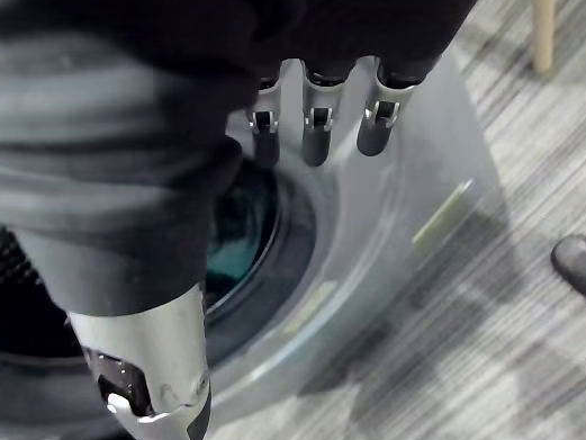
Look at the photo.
Prompt: what is the distance from camera to point x=467, y=59 minus the distance to point x=460, y=424
Measure in centimeters.
Response: 11.2 cm

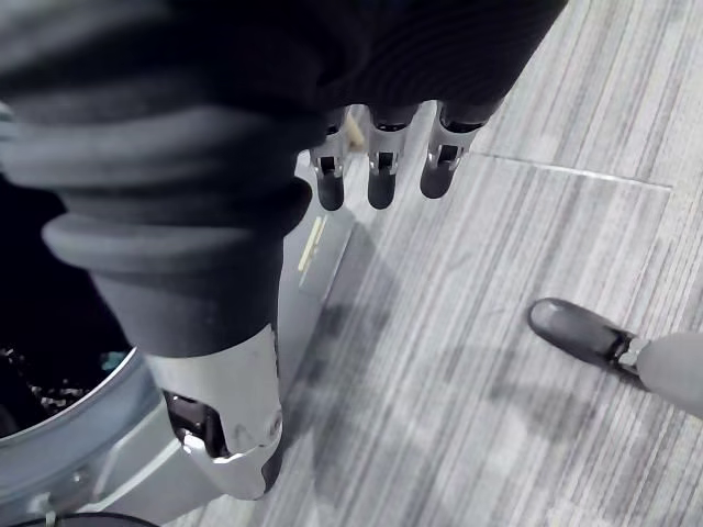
Prompt: what is the distance from camera to point x=369, y=266 minus the distance to point x=386, y=159
Measure in centimeters.
Response: 47.6 cm

